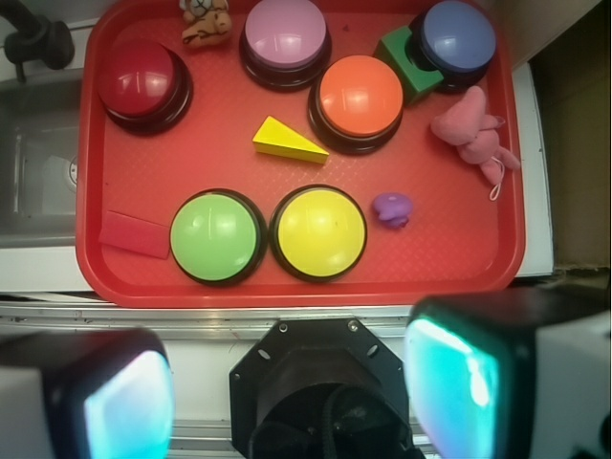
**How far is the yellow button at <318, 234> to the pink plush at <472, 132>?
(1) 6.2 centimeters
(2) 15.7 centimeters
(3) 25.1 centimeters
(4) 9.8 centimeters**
2

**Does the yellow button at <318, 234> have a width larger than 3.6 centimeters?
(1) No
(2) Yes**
2

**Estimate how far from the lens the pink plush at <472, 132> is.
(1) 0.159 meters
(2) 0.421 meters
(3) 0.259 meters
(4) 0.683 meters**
3

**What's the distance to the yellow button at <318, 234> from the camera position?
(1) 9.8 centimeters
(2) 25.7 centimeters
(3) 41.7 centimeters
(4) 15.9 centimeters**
2

